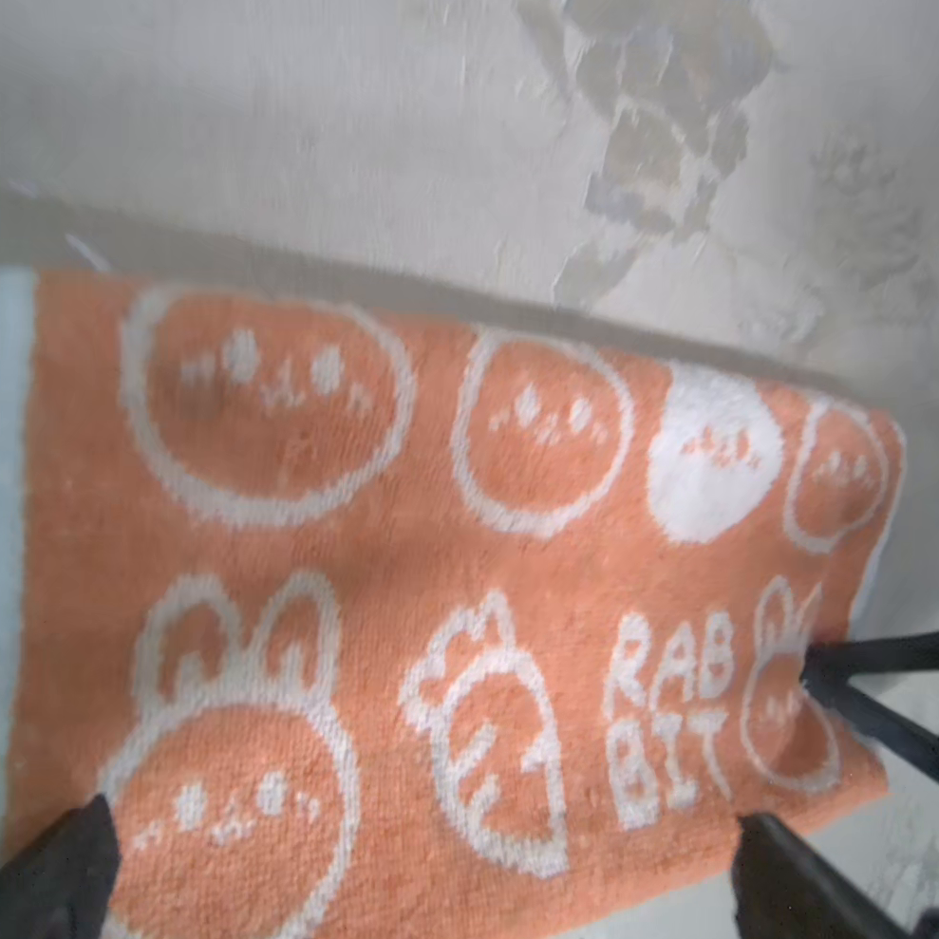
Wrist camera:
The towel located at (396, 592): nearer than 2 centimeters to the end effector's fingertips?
No
